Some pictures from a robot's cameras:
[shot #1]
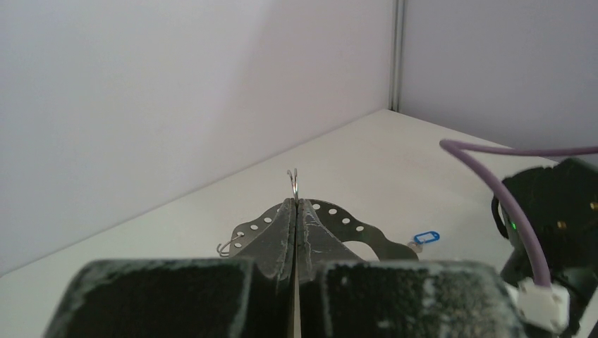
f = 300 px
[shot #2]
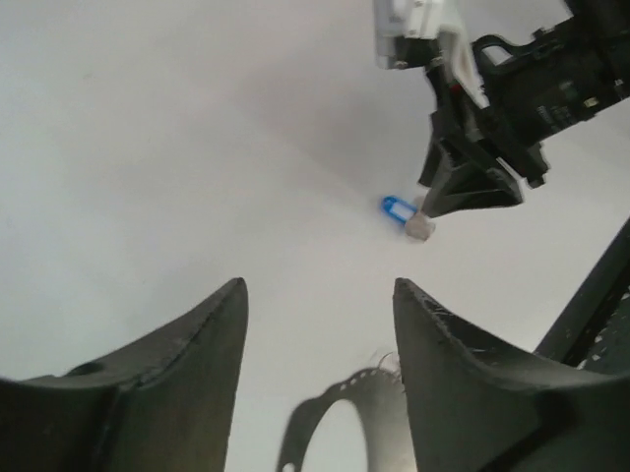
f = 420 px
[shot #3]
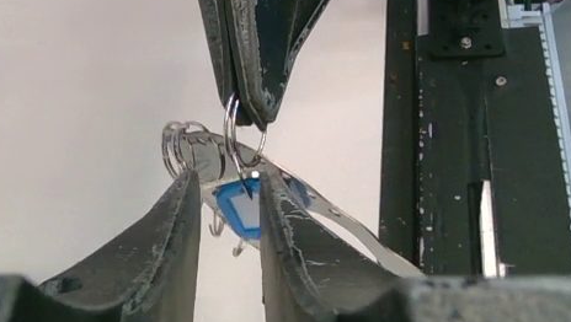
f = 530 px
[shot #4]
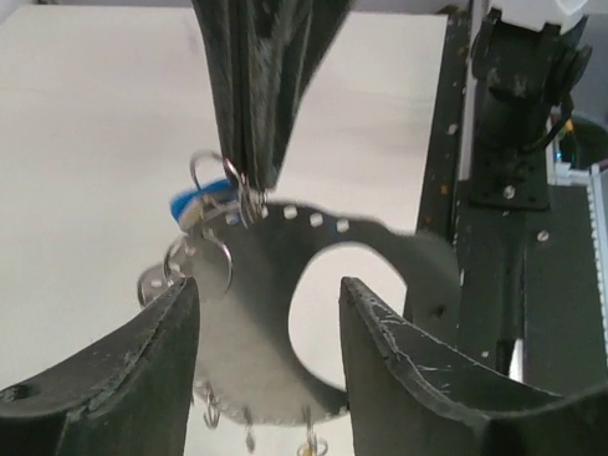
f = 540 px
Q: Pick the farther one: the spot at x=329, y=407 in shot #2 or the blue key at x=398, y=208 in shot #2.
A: Looks like the blue key at x=398, y=208 in shot #2.
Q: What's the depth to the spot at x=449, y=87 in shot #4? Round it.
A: 0.64 meters, roughly.
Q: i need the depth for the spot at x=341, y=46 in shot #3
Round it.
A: About 0.59 meters from the camera.
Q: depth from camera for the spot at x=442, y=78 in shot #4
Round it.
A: 0.65 meters or so.
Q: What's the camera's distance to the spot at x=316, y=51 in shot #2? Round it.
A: The camera is 0.50 meters from the spot at x=316, y=51 in shot #2.
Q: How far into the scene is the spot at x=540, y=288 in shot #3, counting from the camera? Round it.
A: Estimated at 0.04 meters.
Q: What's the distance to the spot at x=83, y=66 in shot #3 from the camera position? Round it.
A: Depth: 0.64 meters.
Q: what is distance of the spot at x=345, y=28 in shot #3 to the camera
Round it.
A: The depth is 0.60 meters.
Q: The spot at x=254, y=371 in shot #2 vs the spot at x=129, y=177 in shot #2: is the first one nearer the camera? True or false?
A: true
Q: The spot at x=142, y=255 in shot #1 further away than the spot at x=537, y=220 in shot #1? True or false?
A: true
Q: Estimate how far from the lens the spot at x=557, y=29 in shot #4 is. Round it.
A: Around 0.43 meters.
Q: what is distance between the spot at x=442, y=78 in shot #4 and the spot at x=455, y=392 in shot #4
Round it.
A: Around 0.63 meters.
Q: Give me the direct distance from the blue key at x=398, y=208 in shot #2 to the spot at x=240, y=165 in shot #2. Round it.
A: 0.16 meters
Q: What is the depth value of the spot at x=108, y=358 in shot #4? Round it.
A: Estimated at 0.09 meters.
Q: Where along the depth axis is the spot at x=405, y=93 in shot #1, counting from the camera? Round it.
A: Close to 1.05 meters.
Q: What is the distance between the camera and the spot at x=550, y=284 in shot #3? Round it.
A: I'd estimate 0.04 meters.
